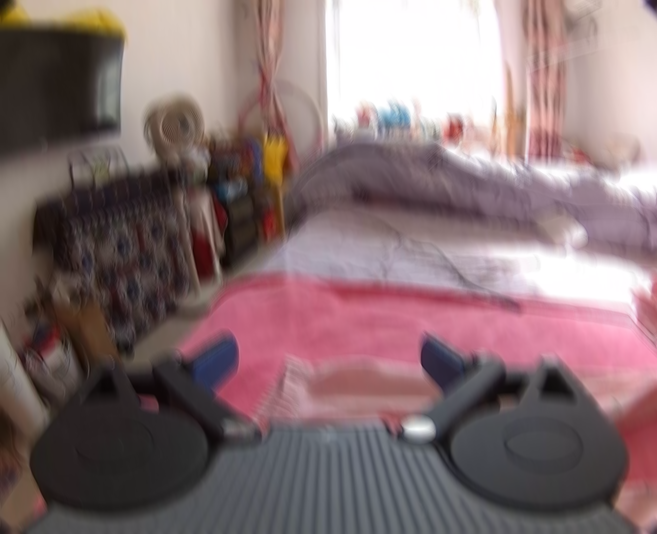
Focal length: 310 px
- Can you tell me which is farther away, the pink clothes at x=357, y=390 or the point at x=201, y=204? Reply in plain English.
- It would be the point at x=201, y=204.
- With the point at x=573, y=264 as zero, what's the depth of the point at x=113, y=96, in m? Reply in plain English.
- The gap is 0.38 m.
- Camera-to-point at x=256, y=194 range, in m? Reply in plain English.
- That's 2.00 m.
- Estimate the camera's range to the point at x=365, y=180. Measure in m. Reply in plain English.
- Maybe 0.96 m.
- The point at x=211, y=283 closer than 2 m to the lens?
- yep
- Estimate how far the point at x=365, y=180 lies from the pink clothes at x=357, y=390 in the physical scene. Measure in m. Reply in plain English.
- Best guess: 0.81 m.
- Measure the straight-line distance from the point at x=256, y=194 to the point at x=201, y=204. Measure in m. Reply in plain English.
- Best guess: 0.57 m.
